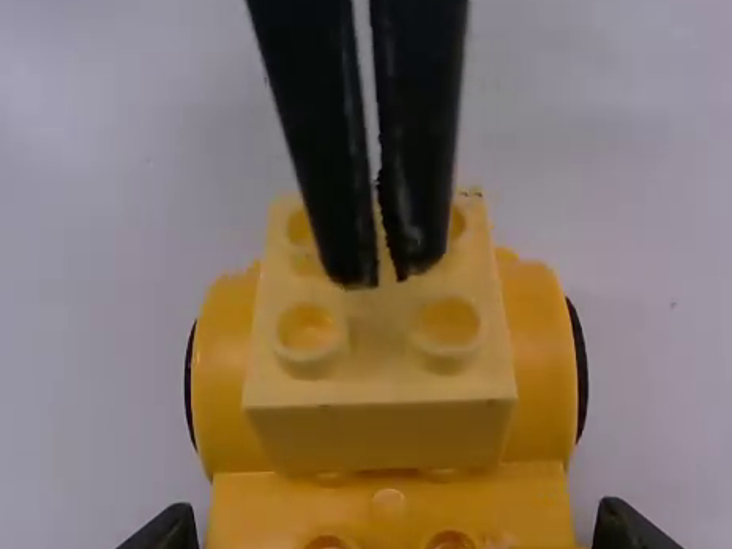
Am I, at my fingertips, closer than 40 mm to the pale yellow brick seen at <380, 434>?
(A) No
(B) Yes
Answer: (B) Yes
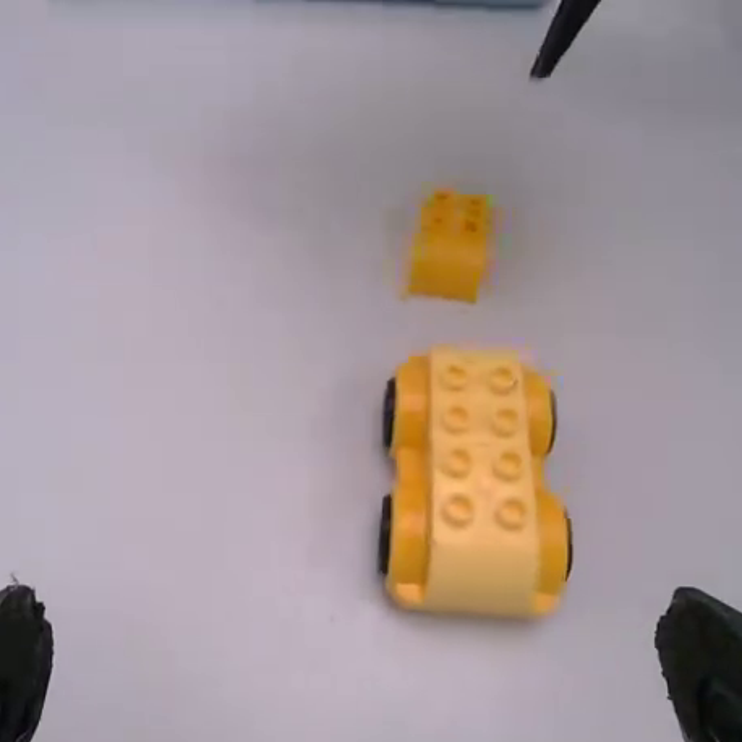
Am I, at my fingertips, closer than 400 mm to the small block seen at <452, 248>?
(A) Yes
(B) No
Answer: (A) Yes
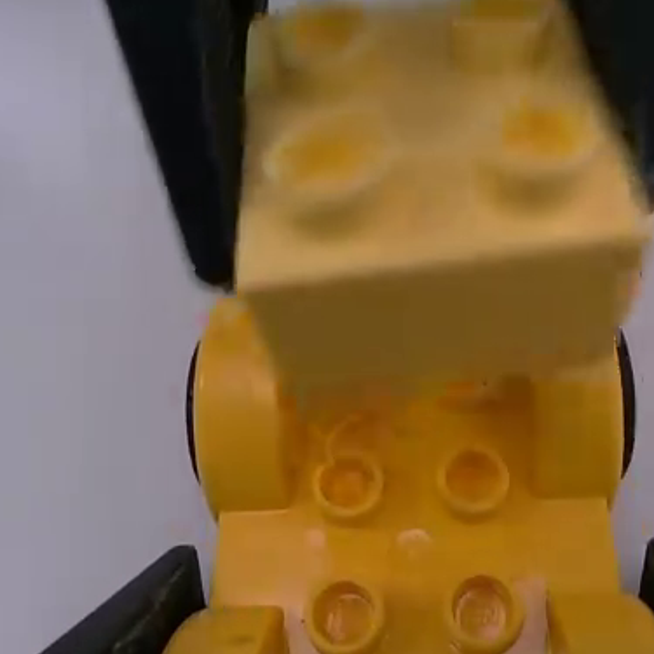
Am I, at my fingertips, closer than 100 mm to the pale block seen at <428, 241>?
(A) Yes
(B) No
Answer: (A) Yes
